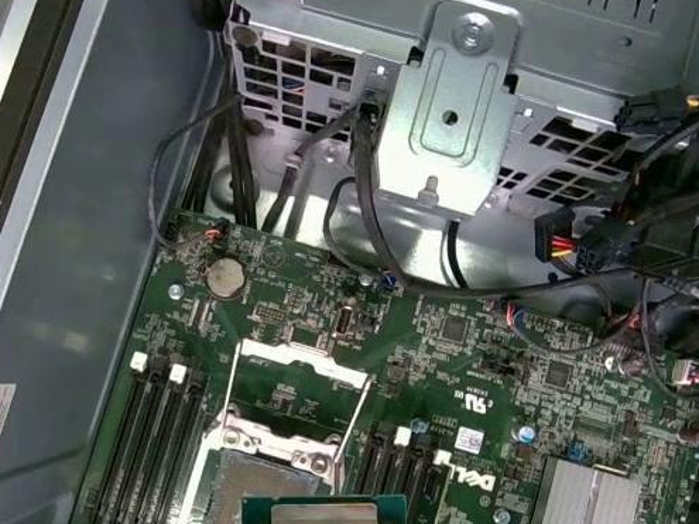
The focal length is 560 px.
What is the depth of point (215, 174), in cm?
31.7
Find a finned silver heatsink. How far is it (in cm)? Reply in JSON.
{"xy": [585, 514], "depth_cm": 27.3}
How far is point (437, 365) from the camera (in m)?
0.292
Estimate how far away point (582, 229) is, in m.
0.259
